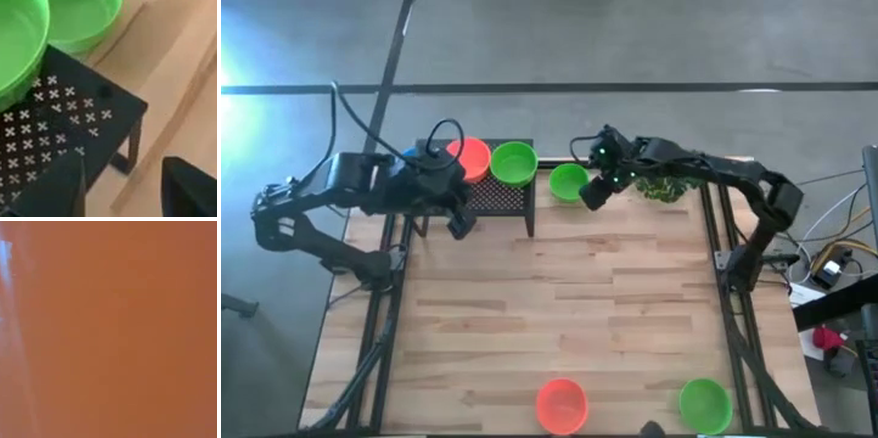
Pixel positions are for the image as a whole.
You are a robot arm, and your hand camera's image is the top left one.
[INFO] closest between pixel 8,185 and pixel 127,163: pixel 8,185
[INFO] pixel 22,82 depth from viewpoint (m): 0.295
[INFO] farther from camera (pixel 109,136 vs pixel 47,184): pixel 109,136
